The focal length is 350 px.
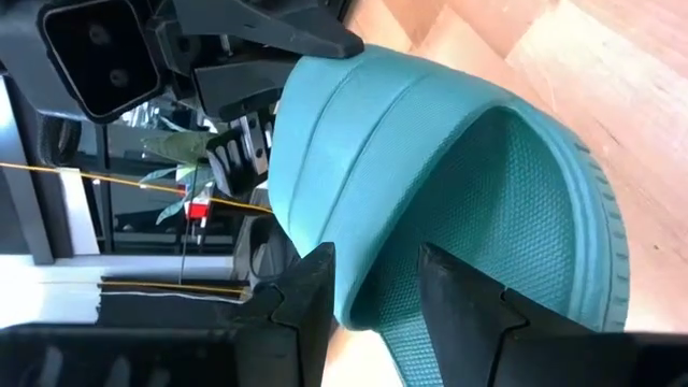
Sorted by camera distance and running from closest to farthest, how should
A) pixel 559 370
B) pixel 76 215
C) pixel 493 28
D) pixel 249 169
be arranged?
1. pixel 559 370
2. pixel 249 169
3. pixel 493 28
4. pixel 76 215

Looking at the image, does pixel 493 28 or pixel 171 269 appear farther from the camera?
pixel 171 269

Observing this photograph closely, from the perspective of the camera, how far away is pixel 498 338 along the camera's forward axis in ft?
0.19

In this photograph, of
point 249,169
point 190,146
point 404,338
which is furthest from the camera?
point 190,146

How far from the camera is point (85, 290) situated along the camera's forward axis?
380.5 centimetres

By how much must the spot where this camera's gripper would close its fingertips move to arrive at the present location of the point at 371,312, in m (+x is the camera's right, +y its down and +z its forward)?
(-0.001, 0.023, 0.018)

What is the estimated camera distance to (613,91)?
18.4 centimetres

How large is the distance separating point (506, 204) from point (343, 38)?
8.7 cm

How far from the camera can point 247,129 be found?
0.20 meters

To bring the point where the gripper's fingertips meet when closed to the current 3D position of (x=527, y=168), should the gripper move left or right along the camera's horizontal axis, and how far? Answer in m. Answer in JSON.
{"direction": "right", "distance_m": 0.046}

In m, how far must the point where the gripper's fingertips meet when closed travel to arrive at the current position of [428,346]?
0.04

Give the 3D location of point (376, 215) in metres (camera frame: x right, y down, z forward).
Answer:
(0.009, 0.005, 0.101)

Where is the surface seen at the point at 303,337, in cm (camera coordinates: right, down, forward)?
(-0.8, 2.4, 6.0)

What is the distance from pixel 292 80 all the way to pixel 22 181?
13.122ft

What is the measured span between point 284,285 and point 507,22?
26.2 centimetres

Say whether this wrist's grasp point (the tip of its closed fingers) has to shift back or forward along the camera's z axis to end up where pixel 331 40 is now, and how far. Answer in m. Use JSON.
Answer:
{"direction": "forward", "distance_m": 0.024}

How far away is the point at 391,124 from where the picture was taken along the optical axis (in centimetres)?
10.5

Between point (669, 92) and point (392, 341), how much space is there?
0.17 meters

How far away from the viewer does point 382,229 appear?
0.10 meters

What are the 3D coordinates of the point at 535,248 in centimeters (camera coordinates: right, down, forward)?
(5.7, 1.5, 10.5)

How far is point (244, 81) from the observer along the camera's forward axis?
0.17m

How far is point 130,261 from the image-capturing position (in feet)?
13.31

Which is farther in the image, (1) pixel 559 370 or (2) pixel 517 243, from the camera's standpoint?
(2) pixel 517 243

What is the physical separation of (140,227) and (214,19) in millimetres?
4480

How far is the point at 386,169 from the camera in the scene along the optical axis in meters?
0.10

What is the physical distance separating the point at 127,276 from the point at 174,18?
4.68 m

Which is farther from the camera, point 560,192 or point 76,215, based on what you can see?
point 76,215
